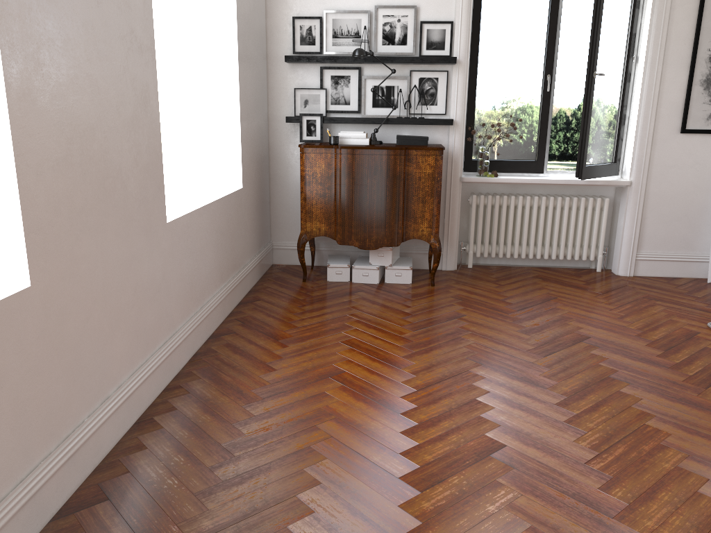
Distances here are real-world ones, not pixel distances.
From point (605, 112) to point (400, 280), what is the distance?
7.80ft

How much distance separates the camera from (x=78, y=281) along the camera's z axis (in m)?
2.46

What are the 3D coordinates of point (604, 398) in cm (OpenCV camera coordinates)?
(135, 64, 333)

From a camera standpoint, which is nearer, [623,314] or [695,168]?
[623,314]

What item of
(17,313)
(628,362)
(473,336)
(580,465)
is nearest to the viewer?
(17,313)

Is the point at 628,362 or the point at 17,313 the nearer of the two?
the point at 17,313

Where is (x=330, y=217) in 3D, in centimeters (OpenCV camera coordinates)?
(-22, -54, 533)

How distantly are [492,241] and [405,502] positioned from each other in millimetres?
4006

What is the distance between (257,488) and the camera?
8.17 feet

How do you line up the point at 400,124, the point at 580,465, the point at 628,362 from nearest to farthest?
the point at 580,465 < the point at 628,362 < the point at 400,124

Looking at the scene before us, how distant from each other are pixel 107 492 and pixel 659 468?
2.32 meters

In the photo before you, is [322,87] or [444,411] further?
[322,87]

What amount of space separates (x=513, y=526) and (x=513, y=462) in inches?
17.6

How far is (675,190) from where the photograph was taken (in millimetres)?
5666

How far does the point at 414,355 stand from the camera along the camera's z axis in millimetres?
3883

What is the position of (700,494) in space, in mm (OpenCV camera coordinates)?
(1399, 871, 2498)

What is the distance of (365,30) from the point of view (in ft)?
18.0

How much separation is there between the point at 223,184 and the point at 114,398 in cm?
253

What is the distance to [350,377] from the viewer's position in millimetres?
3554

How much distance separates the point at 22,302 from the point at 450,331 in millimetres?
2875

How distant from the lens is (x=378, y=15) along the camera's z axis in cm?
544

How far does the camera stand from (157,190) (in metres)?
3.22

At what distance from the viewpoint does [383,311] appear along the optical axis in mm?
4723
